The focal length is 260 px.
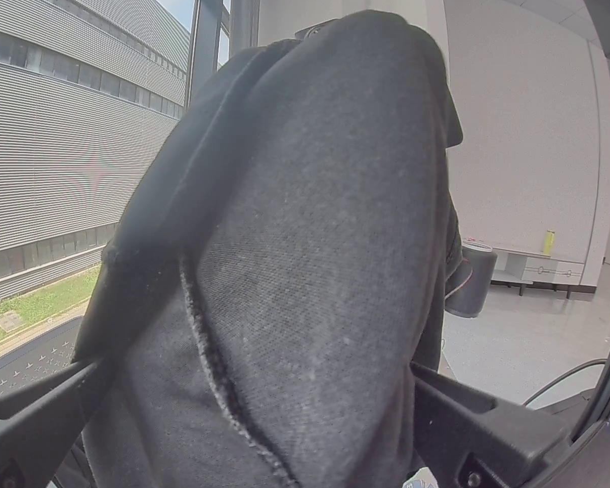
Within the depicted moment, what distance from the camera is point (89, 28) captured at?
0.545 metres

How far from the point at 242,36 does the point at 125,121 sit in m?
1.163

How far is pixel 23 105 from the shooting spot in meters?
0.410

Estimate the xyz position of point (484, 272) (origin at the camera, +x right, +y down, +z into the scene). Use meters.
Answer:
(1.272, 0.206, 1.777)

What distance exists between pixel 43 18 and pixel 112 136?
19.62 inches

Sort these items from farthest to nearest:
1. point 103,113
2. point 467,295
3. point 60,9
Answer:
point 467,295 → point 103,113 → point 60,9

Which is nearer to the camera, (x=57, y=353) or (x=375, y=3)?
(x=57, y=353)

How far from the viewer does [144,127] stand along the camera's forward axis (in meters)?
0.941

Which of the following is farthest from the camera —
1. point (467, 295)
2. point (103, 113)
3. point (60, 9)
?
point (467, 295)

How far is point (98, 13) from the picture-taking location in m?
0.557

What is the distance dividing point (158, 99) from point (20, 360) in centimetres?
115.2

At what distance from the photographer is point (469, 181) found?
226.8 centimetres

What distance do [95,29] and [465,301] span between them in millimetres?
2509

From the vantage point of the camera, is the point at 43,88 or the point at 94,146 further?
the point at 94,146

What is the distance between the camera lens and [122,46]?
71.5 centimetres

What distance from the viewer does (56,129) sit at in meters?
0.543

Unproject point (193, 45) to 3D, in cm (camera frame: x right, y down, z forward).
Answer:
(-56.8, -112.0, 116.5)

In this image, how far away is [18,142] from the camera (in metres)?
0.424

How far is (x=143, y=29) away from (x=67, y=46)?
0.438 metres

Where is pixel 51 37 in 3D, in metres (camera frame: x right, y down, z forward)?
(-0.731, -0.643, 0.424)

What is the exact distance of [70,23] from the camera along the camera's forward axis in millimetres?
464

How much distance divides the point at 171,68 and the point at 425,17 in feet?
4.715

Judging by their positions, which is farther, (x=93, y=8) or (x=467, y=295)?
(x=467, y=295)
